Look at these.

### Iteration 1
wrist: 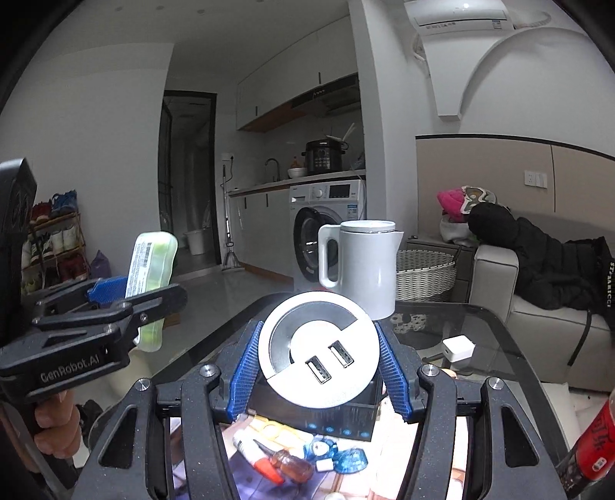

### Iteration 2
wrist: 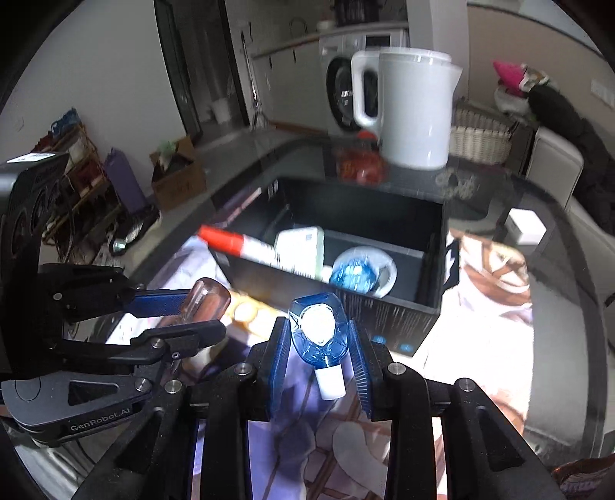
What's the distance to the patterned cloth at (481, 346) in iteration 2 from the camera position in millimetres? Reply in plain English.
Roughly 162 millimeters.
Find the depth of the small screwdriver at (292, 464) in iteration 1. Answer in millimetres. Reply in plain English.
Roughly 181 millimeters from the viewpoint.
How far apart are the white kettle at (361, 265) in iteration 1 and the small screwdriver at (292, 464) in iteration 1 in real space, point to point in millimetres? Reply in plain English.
Around 417 millimeters.
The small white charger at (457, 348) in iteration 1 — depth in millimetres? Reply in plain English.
358 millimeters or so.
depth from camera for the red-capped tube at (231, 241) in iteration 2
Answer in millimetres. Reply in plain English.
Depth: 173 millimeters.
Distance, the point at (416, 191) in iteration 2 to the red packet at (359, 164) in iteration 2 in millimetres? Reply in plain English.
About 130 millimeters apart.
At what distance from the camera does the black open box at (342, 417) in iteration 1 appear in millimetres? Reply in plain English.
It's 220 millimeters away.
